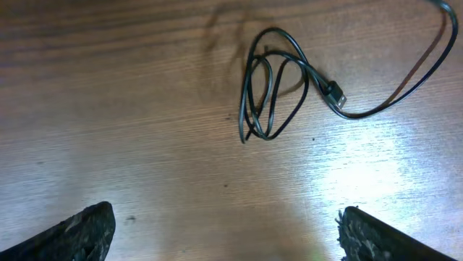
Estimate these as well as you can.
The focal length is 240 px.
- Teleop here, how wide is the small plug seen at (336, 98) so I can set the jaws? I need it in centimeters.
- About 1.5 cm.
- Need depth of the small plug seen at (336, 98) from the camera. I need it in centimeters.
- About 20.2 cm.
